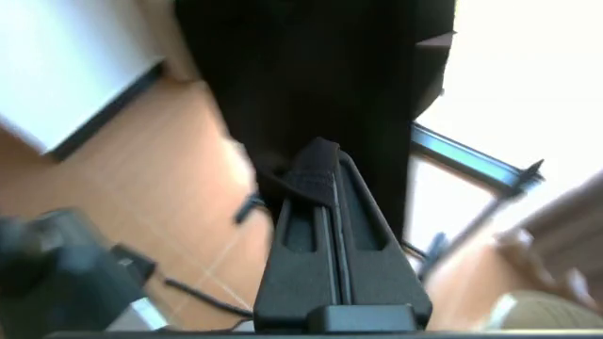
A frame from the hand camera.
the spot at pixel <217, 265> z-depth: 4.3 ft
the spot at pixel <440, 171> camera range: 4.4 ft
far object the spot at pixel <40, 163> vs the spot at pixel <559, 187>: The spot at pixel <40, 163>
